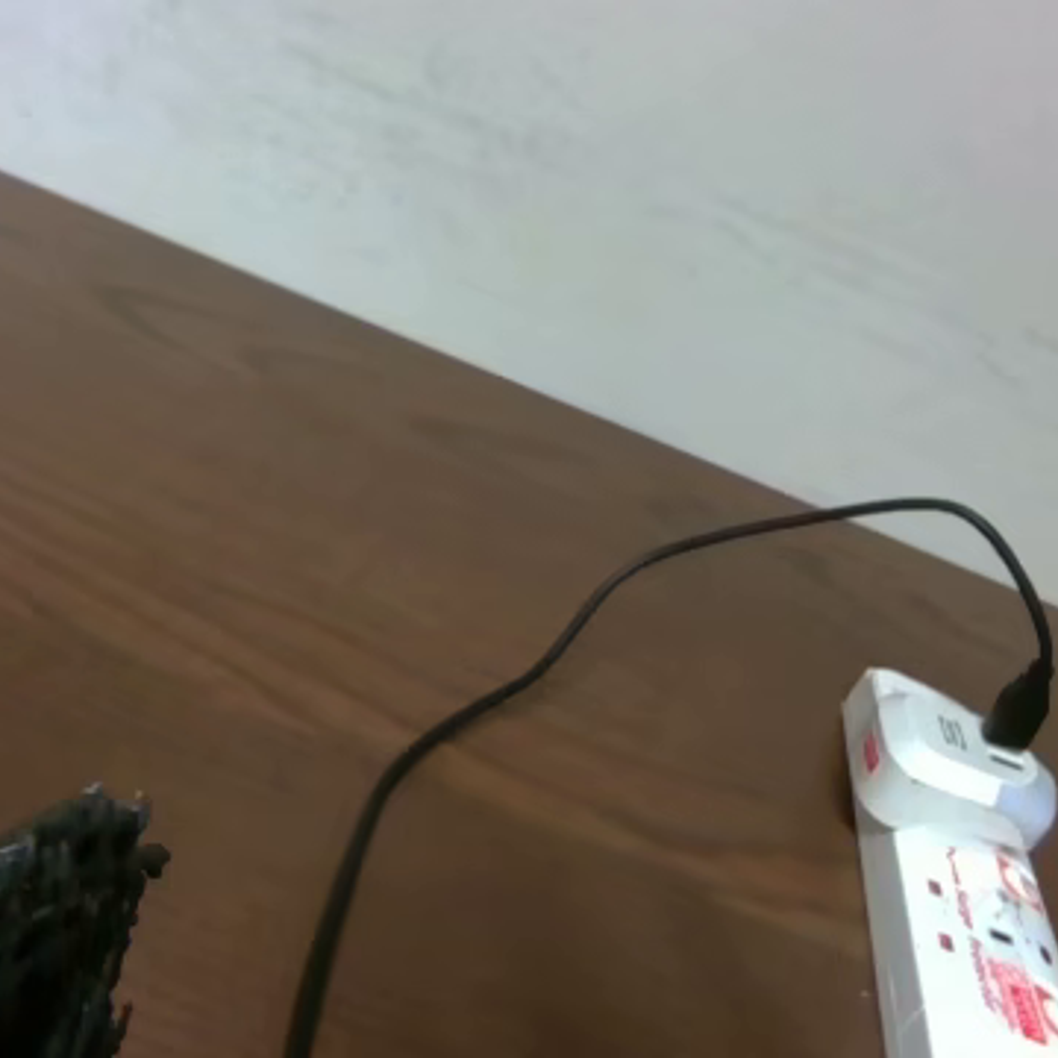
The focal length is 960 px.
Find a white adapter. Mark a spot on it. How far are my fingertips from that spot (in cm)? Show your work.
Where the fingertips would meet: at (586, 874), depth ~ 9.5 cm
White adapter: at (953, 794), depth ~ 33.6 cm
Ahead = object depth - fingertip depth = 33.6 - 9.5 = 24.1 cm
Right of the fingertips ~ 12.9 cm
Down from the fingertips ~ 6.1 cm
Total distance = sqrt(ahead**2 + right**2 + down**2) = sqrt(24.1**2 + 12.9**2 + 6.1**2) = 28.0 cm
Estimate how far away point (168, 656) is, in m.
0.325
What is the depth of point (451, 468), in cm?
49.6
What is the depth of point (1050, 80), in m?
0.497
